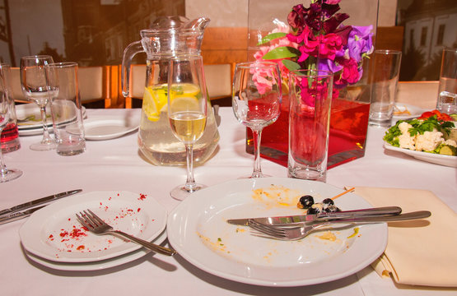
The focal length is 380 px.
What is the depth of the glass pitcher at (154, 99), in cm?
94.8
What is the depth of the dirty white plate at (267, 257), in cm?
60.3
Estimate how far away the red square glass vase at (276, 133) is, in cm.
101.3
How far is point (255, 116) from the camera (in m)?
0.838
